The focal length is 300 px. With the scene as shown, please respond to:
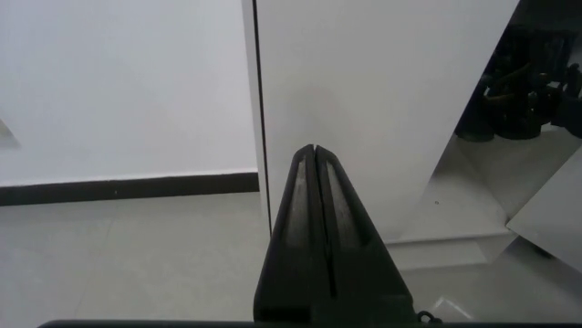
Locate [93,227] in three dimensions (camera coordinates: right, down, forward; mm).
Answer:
(-380, 123, 559)

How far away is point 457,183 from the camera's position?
0.518m

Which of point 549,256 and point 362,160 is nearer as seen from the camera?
point 362,160

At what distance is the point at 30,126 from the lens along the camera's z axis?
1.582ft

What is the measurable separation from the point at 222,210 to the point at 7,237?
1.318 feet

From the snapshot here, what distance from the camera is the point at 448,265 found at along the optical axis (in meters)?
0.536

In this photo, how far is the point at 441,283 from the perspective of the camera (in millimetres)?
519

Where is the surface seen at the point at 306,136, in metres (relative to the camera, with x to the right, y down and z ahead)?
(0.015, -0.026, 0.281)

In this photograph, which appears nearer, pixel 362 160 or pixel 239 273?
pixel 362 160

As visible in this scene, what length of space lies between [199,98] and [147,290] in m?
0.333

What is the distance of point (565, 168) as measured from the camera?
15.00 inches

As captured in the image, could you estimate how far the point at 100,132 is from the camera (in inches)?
19.73

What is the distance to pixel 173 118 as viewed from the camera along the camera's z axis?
0.498 metres

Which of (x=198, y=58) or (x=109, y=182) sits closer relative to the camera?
(x=198, y=58)

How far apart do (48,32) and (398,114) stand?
464 millimetres

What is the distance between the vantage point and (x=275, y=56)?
223 mm

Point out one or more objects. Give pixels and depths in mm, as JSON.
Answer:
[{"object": "pale floor", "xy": [136, 256], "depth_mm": 527}]

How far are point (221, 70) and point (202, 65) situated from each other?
28 millimetres
